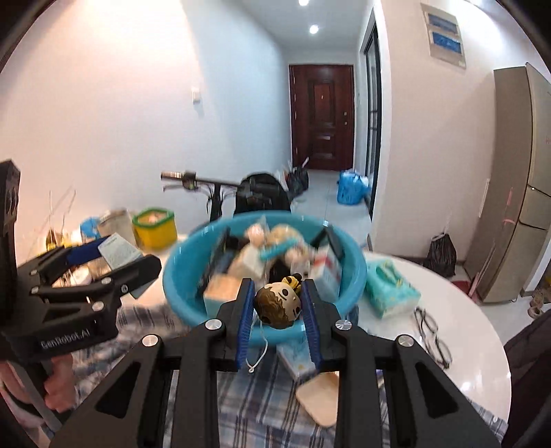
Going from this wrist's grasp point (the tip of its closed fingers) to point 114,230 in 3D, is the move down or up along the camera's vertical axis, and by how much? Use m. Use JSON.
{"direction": "up", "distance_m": 0.037}

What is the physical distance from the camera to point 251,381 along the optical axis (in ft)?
0.791

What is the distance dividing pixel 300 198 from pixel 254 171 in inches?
32.89

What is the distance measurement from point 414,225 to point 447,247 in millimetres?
342

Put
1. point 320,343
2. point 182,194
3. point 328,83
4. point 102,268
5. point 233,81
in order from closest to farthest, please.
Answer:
point 320,343
point 102,268
point 182,194
point 233,81
point 328,83

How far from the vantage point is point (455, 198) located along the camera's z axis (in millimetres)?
1139

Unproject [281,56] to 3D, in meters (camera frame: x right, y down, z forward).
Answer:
(0.107, -2.835, 2.599)

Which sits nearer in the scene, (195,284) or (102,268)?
(195,284)

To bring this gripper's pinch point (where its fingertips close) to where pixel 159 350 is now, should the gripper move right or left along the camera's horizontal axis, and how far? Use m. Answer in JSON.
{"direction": "left", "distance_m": 0.041}

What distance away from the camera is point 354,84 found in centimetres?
290.4

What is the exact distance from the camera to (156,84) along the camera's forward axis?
783mm

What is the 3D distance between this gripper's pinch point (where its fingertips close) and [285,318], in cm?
2.7

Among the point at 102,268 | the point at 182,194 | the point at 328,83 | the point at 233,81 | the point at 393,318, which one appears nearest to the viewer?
the point at 393,318

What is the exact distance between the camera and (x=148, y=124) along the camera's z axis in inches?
32.56

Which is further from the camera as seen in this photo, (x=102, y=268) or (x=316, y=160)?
(x=316, y=160)

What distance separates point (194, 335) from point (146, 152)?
1.082 metres

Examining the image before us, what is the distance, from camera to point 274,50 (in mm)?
2306

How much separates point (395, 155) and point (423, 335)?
1.256 meters

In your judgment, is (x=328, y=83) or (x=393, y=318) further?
(x=328, y=83)

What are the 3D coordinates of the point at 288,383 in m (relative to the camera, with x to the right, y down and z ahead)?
(0.018, 0.209, 0.234)

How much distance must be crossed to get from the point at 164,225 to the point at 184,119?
0.897 meters

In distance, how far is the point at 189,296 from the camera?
32.4 cm

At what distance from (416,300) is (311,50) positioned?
4.159m

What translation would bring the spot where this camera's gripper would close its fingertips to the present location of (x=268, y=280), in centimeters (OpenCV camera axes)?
(-1.2, 5.0, 23.3)

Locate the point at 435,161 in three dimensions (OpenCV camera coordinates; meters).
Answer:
(1.102, -0.472, 1.088)

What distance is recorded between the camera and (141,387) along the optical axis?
3.9 centimetres

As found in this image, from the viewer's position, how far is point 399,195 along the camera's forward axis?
129.4cm
